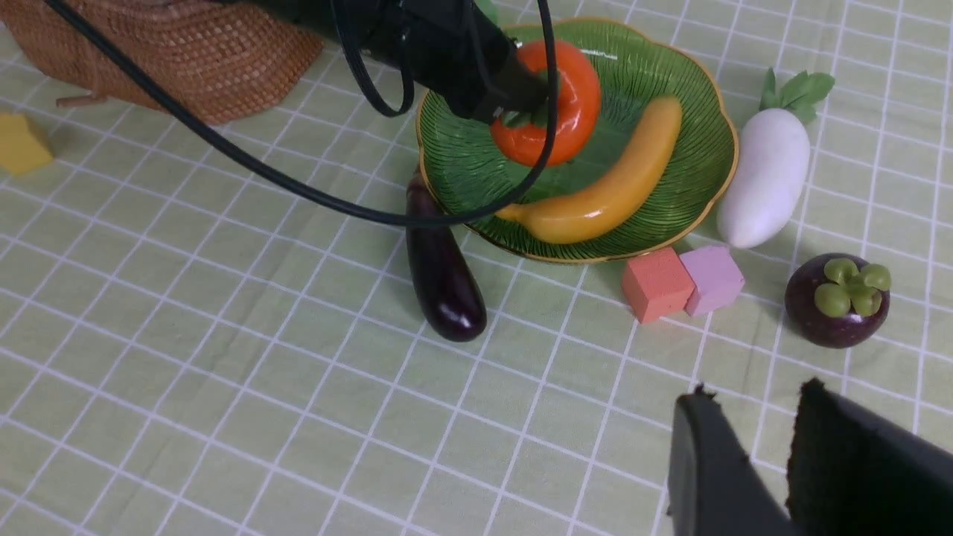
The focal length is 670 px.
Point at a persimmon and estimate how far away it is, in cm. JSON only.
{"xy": [517, 132], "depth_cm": 47.9}
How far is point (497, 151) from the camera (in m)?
0.572
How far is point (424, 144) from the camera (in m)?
0.541
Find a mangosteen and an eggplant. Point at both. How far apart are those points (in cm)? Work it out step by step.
Mangosteen: at (838, 285), depth: about 43.7 cm
Eggplant: at (448, 292), depth: about 46.7 cm
Gap in the image plane: about 25.3 cm
Depth gap = 46.7 - 43.7 = 3.0 cm
Straight-line distance = sqrt(gap in the image plane^2 + depth gap^2) = sqrt(25.3^2 + 3.0^2) = 25.5 cm
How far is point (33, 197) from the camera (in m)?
0.563
